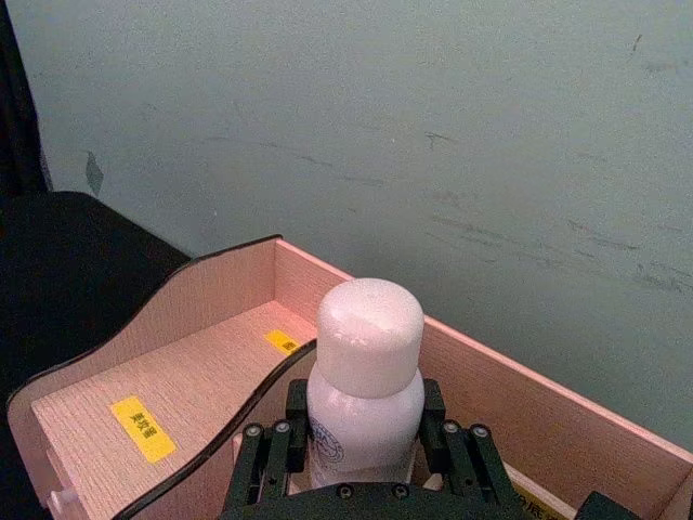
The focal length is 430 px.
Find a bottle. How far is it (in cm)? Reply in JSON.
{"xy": [364, 381], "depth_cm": 13.1}
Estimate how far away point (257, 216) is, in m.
0.468
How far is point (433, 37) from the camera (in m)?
0.285
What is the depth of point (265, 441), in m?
0.137
